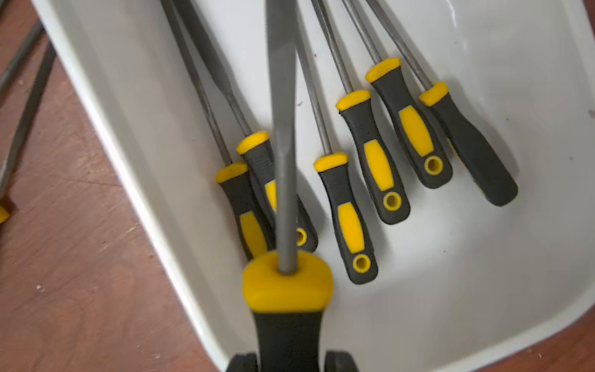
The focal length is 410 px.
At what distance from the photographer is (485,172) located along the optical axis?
19.3 cm

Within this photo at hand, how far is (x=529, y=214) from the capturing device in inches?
7.79

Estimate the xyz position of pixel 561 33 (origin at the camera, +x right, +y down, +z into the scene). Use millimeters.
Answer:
(94, -51, 144)

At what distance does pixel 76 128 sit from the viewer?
211 millimetres

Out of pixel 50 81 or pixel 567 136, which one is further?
pixel 50 81

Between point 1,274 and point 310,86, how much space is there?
0.194 meters

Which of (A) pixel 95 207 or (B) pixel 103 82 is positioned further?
(A) pixel 95 207

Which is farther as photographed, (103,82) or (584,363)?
(584,363)

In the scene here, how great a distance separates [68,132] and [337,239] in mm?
146

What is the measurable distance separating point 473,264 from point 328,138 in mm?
91

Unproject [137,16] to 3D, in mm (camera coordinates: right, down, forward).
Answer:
(-75, -75, 189)

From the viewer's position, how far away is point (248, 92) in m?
0.201

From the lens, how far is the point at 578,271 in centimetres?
16.3

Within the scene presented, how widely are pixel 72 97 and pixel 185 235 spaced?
0.100m

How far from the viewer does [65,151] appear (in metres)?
0.214

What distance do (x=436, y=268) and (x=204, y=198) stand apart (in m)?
0.121

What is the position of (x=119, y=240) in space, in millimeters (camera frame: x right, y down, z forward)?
(-95, 26, 226)

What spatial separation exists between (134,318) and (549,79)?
0.231 meters

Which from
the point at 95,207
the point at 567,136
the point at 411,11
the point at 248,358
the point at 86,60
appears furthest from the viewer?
the point at 95,207

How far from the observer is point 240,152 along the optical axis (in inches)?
7.98

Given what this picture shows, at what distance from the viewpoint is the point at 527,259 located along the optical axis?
0.187 meters

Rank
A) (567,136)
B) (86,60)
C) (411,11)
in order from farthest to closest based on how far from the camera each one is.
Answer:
(411,11) → (567,136) → (86,60)

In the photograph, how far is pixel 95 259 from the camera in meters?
0.229
